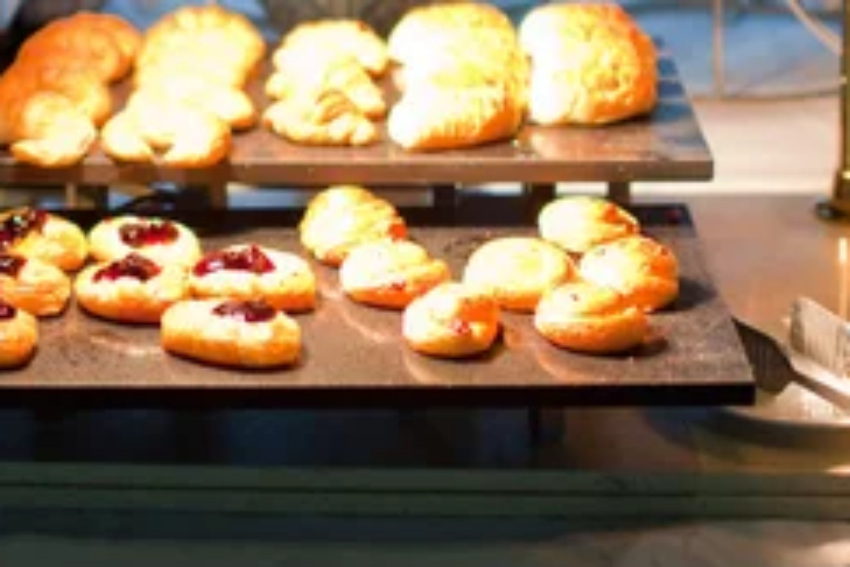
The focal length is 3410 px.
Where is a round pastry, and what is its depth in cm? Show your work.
Pixel: (232, 334)
Edge pixels: (159, 327), (302, 341)
Size in the image = √((302 − 159)² + (341 − 327)²) = 144 px
True size ≈ 8.7 cm
Distance from the camera = focal length × true size ÷ size in the image = 3410 × 8.7 ÷ 144 = 206.0 cm
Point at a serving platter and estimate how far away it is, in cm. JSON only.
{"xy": [341, 341], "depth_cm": 209.8}
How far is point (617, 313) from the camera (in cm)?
207.0
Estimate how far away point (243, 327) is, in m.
2.054
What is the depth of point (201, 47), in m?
2.534
